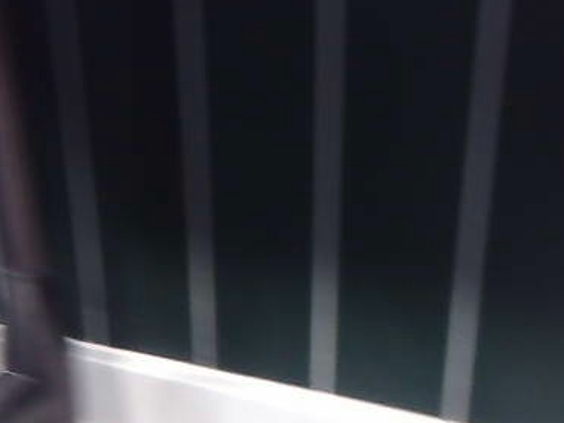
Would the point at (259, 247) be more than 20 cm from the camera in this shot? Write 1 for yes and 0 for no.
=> 1
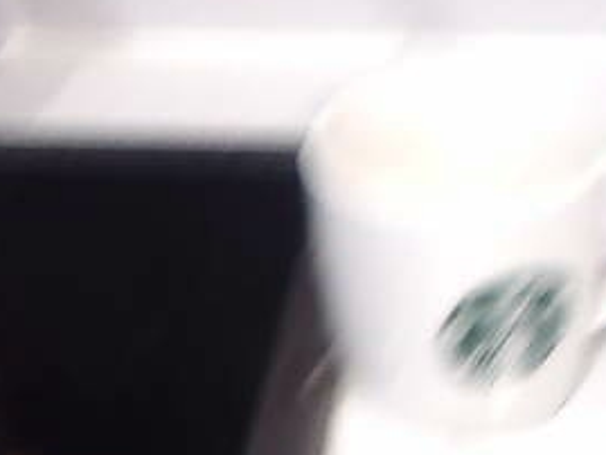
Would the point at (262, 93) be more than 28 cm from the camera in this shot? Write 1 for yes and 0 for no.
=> 1
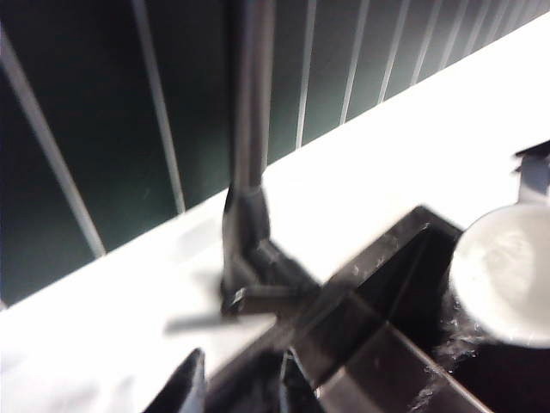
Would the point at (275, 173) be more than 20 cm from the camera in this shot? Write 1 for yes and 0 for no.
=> 1
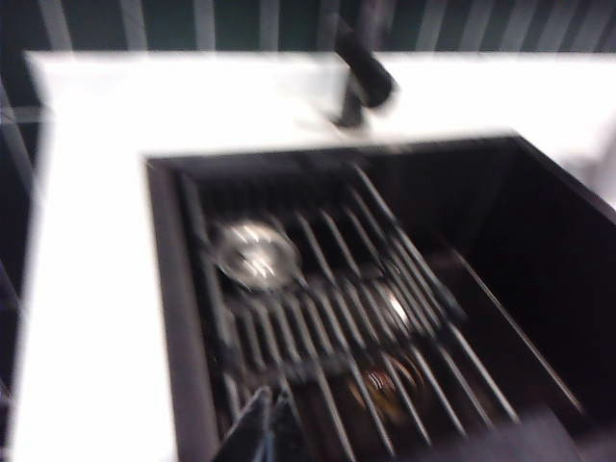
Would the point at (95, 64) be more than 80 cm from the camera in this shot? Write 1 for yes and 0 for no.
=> 0
